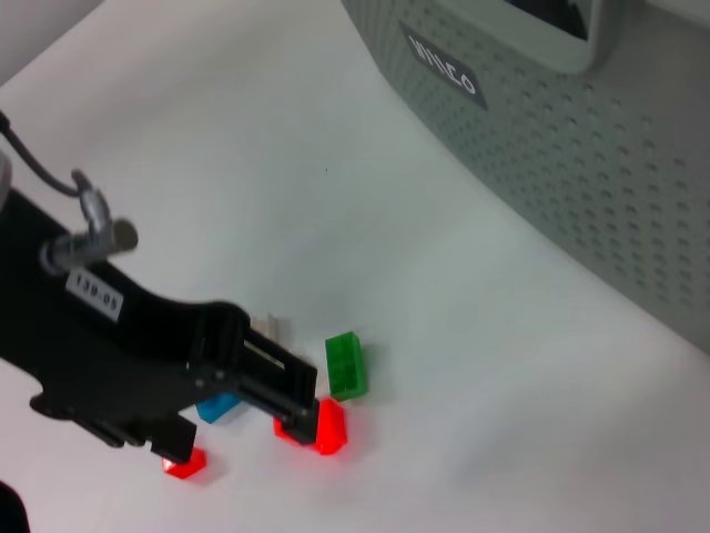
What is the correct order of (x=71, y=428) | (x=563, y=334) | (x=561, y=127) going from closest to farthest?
(x=561, y=127), (x=563, y=334), (x=71, y=428)

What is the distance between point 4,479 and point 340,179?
271 millimetres

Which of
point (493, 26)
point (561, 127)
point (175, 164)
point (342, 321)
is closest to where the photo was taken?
point (493, 26)

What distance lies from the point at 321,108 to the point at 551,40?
0.919 feet

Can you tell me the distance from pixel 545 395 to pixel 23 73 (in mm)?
587

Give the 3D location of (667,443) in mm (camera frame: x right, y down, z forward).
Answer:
(120, 68, 266)

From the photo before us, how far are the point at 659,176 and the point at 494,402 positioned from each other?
0.142 meters

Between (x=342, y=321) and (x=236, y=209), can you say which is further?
(x=236, y=209)

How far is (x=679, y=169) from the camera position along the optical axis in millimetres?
182

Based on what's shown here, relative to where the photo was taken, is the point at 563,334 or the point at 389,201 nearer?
the point at 563,334

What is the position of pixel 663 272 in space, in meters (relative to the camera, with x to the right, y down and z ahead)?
(0.106, 0.001, 0.237)

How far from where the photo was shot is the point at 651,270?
0.798 feet

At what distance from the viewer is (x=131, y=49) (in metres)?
0.584

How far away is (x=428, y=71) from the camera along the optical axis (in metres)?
0.294

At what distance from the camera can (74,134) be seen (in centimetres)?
55.8

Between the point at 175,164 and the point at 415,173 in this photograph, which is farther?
the point at 175,164

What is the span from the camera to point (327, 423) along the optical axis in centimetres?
31.4

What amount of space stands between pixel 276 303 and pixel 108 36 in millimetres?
370

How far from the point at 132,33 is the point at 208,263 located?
0.287 metres

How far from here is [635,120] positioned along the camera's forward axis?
0.182 metres

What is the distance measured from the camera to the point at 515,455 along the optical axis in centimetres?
28.8

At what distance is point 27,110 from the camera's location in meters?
0.609

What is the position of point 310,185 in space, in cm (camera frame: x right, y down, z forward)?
(-3.2, -5.2, 41.7)
